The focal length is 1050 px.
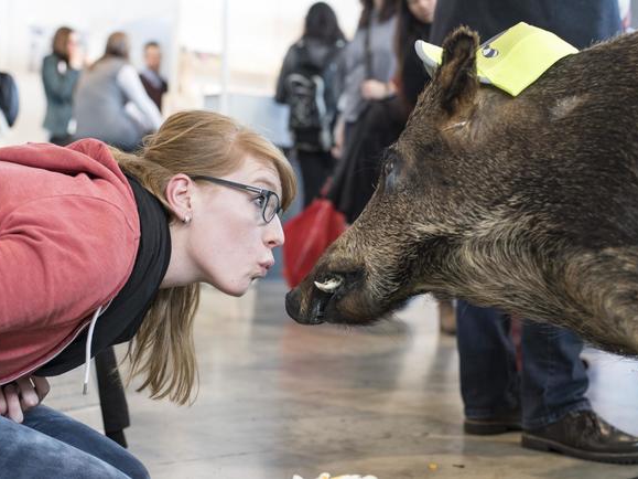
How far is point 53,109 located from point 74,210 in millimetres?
6846

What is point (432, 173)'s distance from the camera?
227 cm

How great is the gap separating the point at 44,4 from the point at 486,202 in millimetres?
7235

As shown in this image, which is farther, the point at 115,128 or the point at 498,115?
the point at 115,128

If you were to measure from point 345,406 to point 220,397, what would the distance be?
0.47 m

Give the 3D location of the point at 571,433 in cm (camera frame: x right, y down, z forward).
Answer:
(76, 58, 317)

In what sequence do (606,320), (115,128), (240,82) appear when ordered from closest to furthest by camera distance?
(606,320) < (115,128) < (240,82)

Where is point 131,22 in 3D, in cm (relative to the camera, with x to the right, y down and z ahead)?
(-154, -178, 862)

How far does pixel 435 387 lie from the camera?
14.2 feet

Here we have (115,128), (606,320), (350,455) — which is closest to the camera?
(606,320)

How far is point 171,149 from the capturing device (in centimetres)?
230

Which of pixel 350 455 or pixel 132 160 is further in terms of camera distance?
pixel 350 455

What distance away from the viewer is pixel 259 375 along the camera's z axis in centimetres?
444

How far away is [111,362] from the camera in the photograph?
2.76 m

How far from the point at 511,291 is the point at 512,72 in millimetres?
455

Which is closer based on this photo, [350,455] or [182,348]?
[182,348]

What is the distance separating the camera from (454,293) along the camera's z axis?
2.33 metres

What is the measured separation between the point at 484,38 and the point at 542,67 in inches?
43.1

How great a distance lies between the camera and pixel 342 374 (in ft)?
14.9

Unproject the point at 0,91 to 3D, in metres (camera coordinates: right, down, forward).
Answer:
(-1.85, -0.86, 6.11)

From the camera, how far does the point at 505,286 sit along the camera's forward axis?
7.23ft

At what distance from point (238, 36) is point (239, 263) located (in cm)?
727

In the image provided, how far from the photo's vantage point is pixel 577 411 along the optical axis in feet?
10.5
